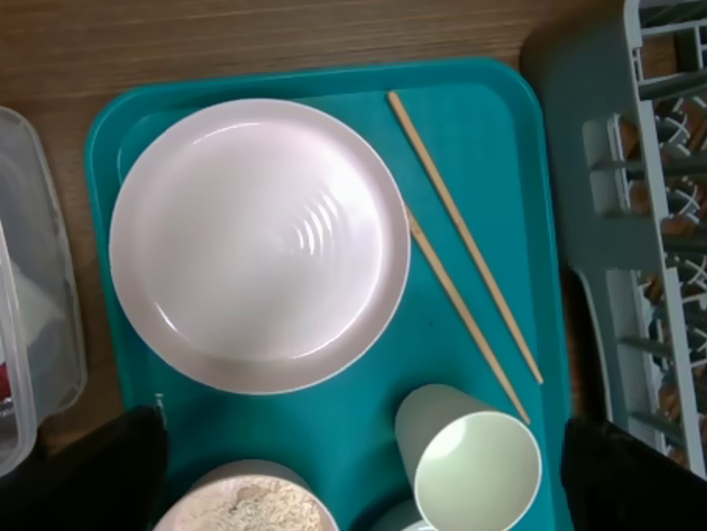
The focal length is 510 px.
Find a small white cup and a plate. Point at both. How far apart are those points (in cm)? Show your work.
Small white cup: at (470, 453), depth ~ 31.9 cm
Plate: at (259, 241), depth ~ 33.6 cm
Gap across the image ~ 19.1 cm
Depth gap = 33.6 - 31.9 = 1.7 cm
Total distance = sqrt(gap across the image**2 + depth gap**2) = sqrt(19.1**2 + 1.7**2) = 19.2 cm
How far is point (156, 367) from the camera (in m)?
0.33
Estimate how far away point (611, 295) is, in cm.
33.4
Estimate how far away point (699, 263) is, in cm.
38.5
